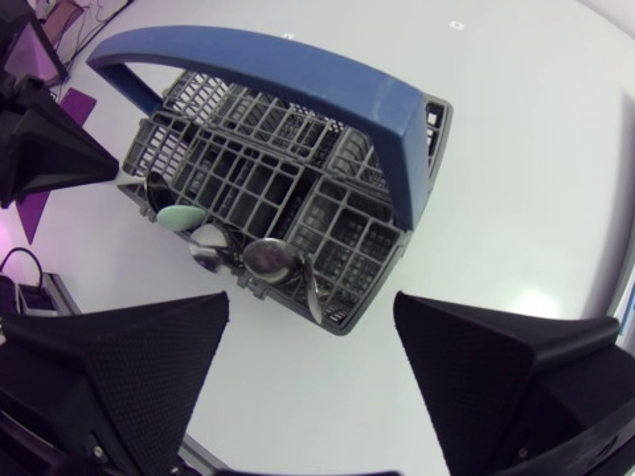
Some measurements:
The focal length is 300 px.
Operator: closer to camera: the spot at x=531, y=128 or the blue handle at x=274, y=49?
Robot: The blue handle at x=274, y=49
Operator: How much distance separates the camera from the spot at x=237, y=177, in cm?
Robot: Approximately 18.1 cm
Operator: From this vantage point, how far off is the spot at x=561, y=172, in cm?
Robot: Approximately 23.6 cm
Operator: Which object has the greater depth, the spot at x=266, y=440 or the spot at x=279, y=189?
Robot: The spot at x=266, y=440
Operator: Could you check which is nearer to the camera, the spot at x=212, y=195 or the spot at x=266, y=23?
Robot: The spot at x=212, y=195
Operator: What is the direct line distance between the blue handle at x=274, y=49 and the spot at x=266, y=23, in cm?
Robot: Approximately 40.4 cm
